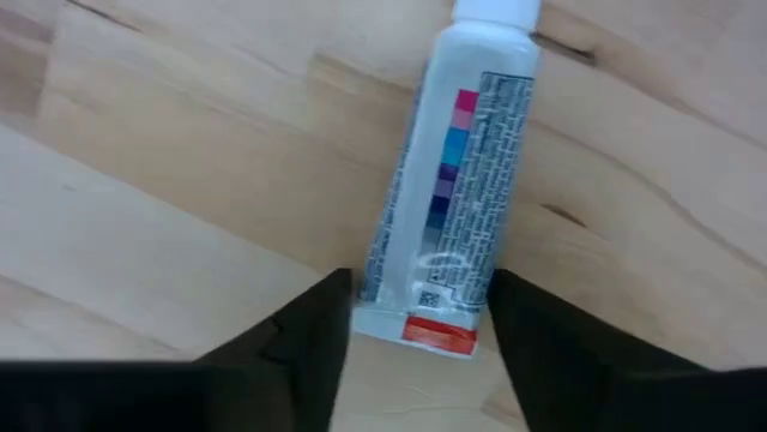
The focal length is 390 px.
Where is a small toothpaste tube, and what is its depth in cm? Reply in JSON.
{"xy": [420, 307], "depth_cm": 9.2}
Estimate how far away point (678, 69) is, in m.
0.084
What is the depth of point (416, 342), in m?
0.094
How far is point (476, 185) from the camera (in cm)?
8.5
